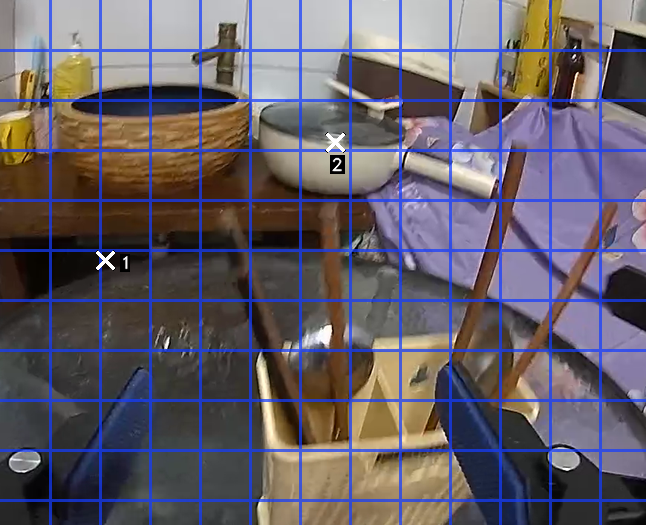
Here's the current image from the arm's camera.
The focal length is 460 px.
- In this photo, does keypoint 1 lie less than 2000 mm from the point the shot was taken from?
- yes
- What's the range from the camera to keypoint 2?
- 747 mm
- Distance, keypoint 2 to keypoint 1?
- 653 mm
